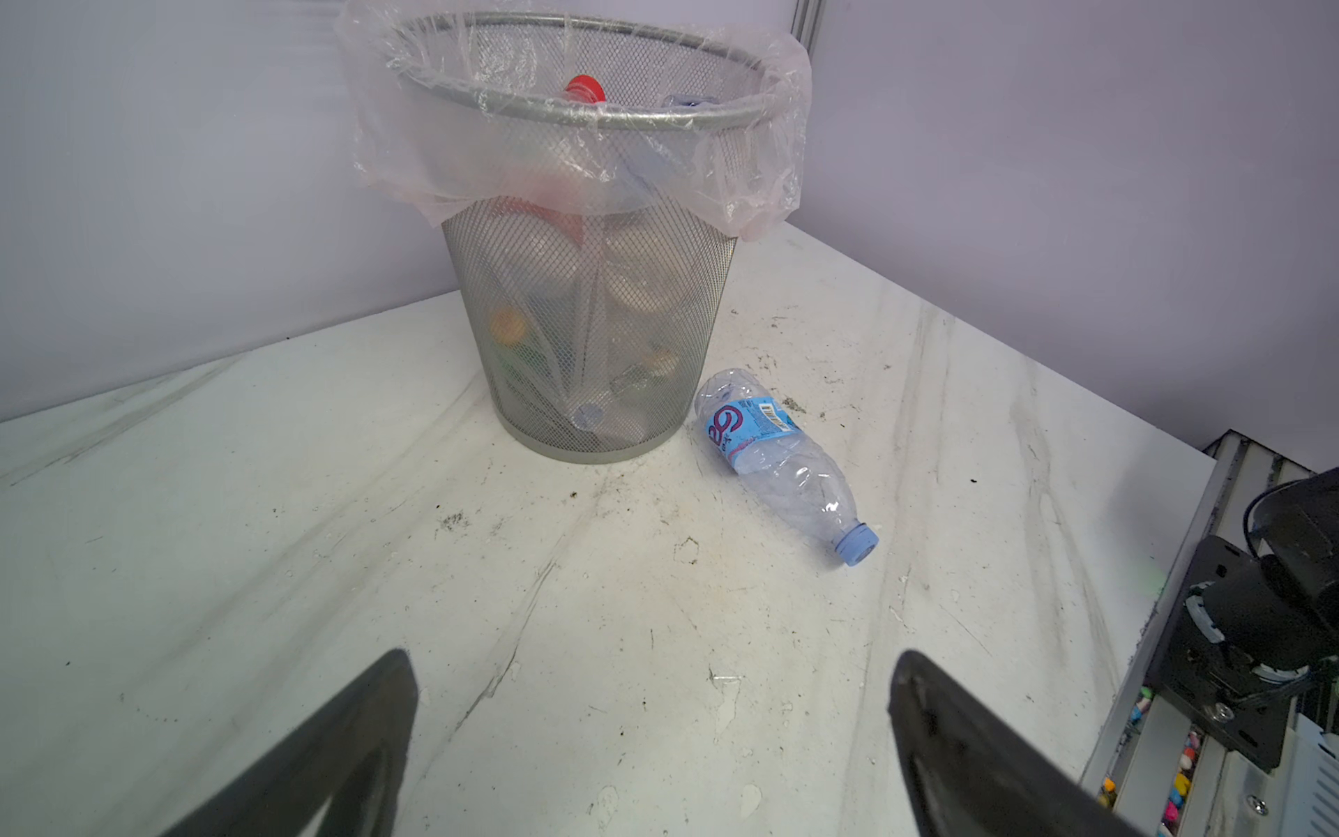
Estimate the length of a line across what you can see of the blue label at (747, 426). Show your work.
Physical size ≈ 6.8 cm
Edge pixels: (717, 446), (778, 407)
Apparent size = √((778 − 717)² + (446 − 407)²) = 72 px
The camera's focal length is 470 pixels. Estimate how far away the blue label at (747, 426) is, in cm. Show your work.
Distance = focal length × physical size ÷ apparent size = 470 × 6.8 ÷ 72 = 44.4 cm
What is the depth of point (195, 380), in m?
0.466
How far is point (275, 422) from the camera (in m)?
0.439
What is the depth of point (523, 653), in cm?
32.5
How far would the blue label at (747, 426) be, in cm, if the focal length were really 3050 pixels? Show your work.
Distance = focal length × physical size ÷ apparent size = 3050 × 6.8 ÷ 72 = 288.1 cm
